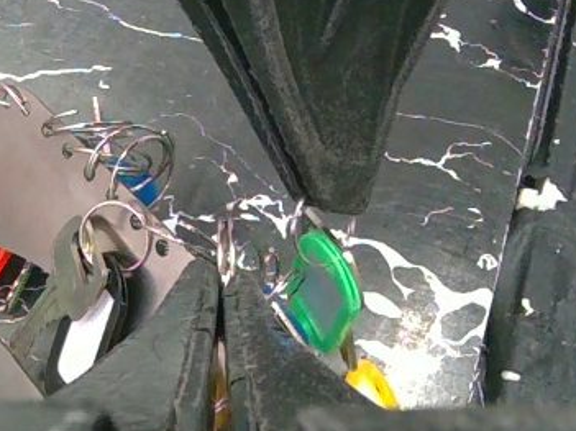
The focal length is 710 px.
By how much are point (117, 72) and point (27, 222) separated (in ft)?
0.308

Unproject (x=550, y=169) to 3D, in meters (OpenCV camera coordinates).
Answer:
(0.098, -0.018, 0.275)

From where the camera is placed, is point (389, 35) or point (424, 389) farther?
point (424, 389)

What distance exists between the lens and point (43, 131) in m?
0.188

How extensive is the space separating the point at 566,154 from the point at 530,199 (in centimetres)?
2.7

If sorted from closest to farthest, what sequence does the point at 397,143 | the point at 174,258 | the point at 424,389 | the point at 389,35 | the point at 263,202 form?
the point at 389,35, the point at 174,258, the point at 424,389, the point at 263,202, the point at 397,143

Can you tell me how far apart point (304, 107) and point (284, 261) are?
0.110 meters

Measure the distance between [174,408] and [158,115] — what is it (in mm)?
194

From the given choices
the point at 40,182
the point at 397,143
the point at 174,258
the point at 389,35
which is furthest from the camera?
the point at 397,143

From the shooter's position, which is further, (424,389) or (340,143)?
(424,389)

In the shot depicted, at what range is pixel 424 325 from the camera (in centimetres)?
23.4

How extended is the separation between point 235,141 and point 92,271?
0.097m

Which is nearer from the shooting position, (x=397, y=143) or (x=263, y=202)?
(x=263, y=202)

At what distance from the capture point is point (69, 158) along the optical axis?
182mm

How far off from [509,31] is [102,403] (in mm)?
270

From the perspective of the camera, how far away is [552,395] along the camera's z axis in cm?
23.2

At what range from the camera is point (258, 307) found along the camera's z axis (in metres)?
0.116

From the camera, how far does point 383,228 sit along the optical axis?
0.248 m

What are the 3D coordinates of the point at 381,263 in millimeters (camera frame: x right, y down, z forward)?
(31, 16, 242)

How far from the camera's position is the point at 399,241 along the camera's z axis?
0.246 meters

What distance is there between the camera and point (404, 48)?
0.462 ft

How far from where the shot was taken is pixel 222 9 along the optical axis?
125mm

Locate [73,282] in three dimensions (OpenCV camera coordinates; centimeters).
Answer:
(-5.4, 1.7, 17.3)
